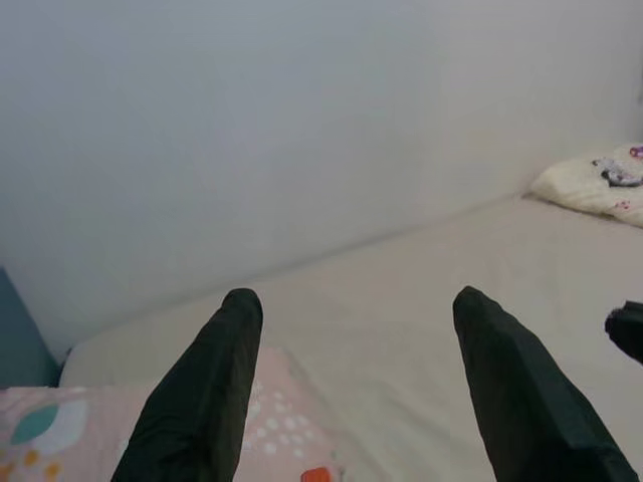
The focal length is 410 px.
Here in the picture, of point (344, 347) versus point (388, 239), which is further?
point (388, 239)

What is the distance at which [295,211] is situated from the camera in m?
0.876

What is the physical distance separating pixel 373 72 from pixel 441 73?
18.1cm

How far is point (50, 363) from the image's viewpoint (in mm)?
720

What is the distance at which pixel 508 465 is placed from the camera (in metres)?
0.074

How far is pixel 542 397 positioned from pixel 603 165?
1.416 m

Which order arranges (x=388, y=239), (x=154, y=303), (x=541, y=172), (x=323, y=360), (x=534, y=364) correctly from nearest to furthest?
1. (x=534, y=364)
2. (x=323, y=360)
3. (x=154, y=303)
4. (x=388, y=239)
5. (x=541, y=172)

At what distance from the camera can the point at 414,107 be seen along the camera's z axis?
0.912m

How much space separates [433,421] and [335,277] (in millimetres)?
371

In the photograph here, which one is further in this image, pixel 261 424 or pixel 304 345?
pixel 304 345

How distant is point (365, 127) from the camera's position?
34.37 inches

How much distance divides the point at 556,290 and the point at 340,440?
0.524 metres

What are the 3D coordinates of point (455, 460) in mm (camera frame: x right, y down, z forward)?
(167, 277, 512)

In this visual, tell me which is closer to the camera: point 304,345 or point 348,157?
point 304,345

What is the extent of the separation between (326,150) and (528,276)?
494mm

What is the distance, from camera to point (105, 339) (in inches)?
29.77

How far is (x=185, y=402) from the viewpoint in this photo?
2.57 inches

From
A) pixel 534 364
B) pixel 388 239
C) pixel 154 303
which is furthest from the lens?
pixel 388 239

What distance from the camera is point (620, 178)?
1.145 meters

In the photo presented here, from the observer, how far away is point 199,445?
6.1cm

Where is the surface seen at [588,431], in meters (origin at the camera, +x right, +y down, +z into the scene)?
(0.041, 0.029, 0.062)

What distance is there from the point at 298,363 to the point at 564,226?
768mm

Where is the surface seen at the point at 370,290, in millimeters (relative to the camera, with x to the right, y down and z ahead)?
(93, 100, 822)
